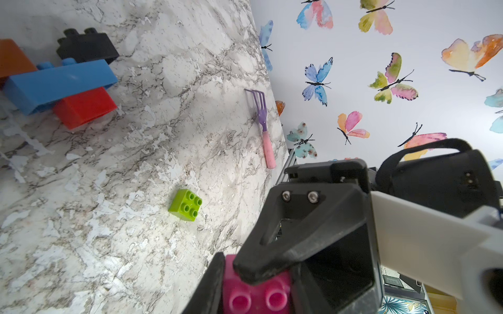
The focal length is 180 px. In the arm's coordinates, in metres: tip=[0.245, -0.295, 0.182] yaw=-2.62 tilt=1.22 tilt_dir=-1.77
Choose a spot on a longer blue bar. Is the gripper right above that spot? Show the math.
Longer blue bar: at (49, 84)
Spot straight below the gripper: (106, 243)
Error right in the image ≈ -0.074 m
Error up in the image ≈ 0.108 m
Image right, in the arm's axes = (cos(yaw), sin(yaw)) = (cos(-2.62), sin(-2.62)) = (-0.867, -0.498)
Image up, in the arm's axes = (-sin(yaw), cos(yaw)) = (0.498, -0.867)
Move = error right × image right + error up × image up = -0.074 × (-0.867, -0.498) + 0.108 × (0.498, -0.867) = (0.118, -0.057) m
Goal = tip + move = (0.245, -0.295) + (0.118, -0.057) = (0.363, -0.352) m
Length of the move = √(0.118² + (-0.057)²) = 0.131 m
Lined up (within 0.02 m)? 0.131 ≥ 0.02, so no
